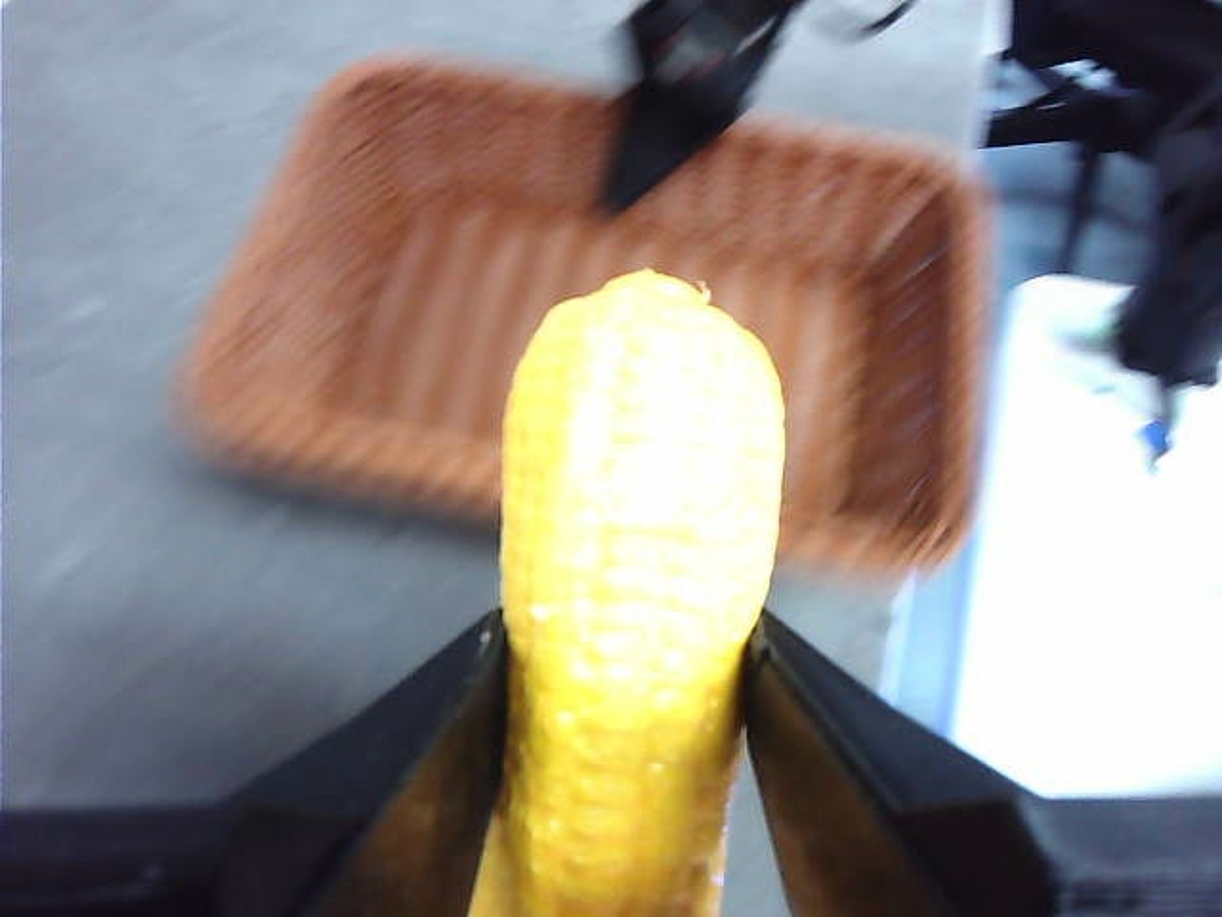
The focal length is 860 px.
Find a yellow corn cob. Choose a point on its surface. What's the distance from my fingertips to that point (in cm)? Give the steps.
Where the fingertips would meet: at (624, 635), depth ≈ 13.3 cm
Yellow corn cob: at (642, 415), depth ≈ 11.1 cm
Ahead = object depth - fingertip depth = 11.1 - 13.3 = -2.2 cm
Right of the fingertips ≈ 0.2 cm
Down from the fingertips ≈ -3.3 cm
Straight-line distance = sqrt(ahead^2 + right^2 + down^2) = sqrt((-2.2)^2 + 0.2^2 + (-3.3)^2) = 4.0 cm
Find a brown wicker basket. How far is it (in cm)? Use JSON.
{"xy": [426, 220], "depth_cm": 50.2}
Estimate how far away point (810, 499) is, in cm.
43.6
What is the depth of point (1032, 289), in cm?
50.8
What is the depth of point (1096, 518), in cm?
43.6
